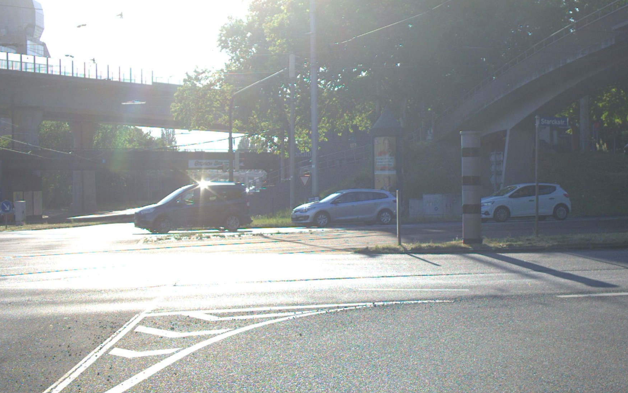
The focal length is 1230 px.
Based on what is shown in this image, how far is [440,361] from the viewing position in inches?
424

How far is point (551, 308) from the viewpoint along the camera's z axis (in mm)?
15007

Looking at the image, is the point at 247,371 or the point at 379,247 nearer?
the point at 247,371

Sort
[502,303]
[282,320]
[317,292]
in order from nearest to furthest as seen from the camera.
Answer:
[282,320], [502,303], [317,292]

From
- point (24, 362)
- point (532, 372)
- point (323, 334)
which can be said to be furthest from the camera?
point (323, 334)

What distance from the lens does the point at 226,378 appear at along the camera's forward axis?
9.74 meters

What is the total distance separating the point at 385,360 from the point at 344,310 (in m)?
3.95

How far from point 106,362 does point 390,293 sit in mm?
6957

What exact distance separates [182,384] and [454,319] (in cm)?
502

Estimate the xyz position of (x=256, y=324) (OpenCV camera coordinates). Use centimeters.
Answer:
(-62, 137, 1334)

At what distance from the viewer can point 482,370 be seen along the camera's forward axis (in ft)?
33.5

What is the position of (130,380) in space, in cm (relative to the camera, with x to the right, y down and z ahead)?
(-143, 143, 964)

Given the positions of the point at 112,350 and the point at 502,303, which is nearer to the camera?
the point at 112,350

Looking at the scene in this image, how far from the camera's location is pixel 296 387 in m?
9.30

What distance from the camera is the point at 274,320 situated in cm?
1379

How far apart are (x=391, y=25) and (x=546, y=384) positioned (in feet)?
199

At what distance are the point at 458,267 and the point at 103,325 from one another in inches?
380

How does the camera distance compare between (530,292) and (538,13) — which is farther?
(538,13)

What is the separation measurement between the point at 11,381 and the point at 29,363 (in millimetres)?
982

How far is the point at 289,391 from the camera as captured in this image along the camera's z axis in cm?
914

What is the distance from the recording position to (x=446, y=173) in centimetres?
6895

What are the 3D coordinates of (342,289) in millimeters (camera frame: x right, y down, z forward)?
(403, 1315, 17639)

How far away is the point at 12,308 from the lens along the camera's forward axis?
50.1 feet
